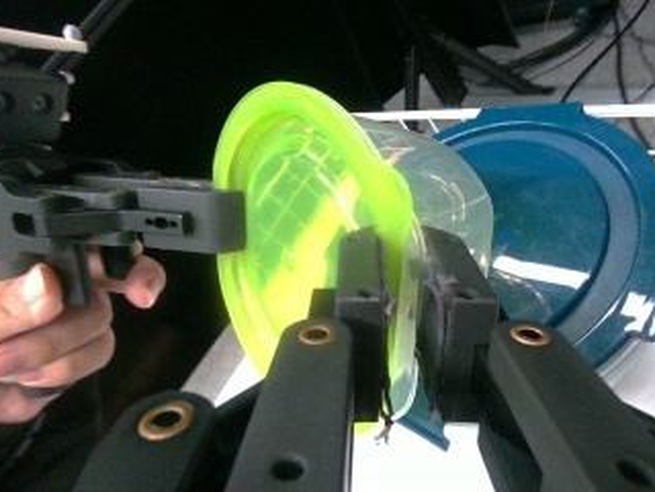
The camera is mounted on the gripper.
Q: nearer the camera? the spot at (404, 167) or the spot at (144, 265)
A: the spot at (404, 167)
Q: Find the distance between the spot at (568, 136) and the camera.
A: 188 millimetres
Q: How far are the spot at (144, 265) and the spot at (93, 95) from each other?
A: 954 millimetres
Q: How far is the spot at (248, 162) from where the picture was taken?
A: 178 millimetres
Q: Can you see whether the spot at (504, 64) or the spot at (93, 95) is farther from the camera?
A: the spot at (504, 64)
